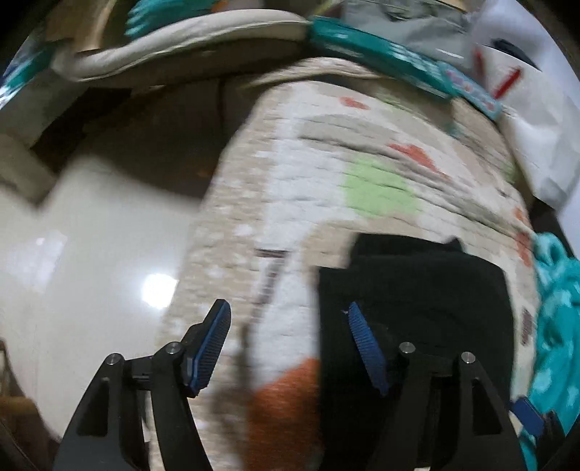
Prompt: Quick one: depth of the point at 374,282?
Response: 15.5 centimeters

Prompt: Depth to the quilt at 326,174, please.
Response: 20.3 centimeters

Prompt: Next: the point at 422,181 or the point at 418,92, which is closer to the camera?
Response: the point at 422,181

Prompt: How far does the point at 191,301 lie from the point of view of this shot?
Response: 16.7 centimeters

